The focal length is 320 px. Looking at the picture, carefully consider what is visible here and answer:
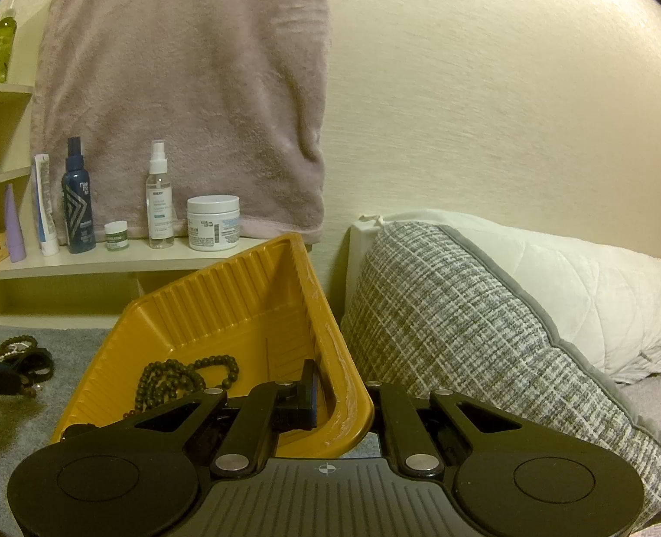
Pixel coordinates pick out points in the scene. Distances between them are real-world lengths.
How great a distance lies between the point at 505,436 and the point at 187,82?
0.43 meters

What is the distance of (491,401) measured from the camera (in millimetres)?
176

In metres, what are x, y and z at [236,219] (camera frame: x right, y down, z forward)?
(-0.106, -0.057, 0.357)

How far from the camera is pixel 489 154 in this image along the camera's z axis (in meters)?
0.49

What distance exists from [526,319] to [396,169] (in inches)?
12.83

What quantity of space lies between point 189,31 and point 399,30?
0.30m

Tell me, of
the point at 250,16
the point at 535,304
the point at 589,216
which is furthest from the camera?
the point at 589,216

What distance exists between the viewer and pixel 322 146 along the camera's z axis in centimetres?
43.2

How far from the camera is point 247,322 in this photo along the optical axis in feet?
1.07

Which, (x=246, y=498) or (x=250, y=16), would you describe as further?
(x=250, y=16)

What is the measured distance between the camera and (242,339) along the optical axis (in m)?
0.30

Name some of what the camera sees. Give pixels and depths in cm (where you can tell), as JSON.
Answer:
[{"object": "grey patterned cushion", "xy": [479, 330], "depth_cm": 21.1}, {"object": "yellow ribbed tray", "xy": [223, 304], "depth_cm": 32.4}, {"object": "cream shelf", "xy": [111, 262], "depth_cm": 30.4}, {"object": "mauve towel", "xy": [176, 100], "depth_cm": 32.6}, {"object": "dark bead necklace", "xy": [184, 377]}]

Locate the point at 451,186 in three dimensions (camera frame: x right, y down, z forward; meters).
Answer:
(0.199, -0.137, 0.497)

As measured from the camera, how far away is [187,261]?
32.4 centimetres

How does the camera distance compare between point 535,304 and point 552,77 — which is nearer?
point 535,304

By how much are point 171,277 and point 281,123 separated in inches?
8.80

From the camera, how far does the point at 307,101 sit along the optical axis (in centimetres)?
35.5

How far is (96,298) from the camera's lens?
0.39m
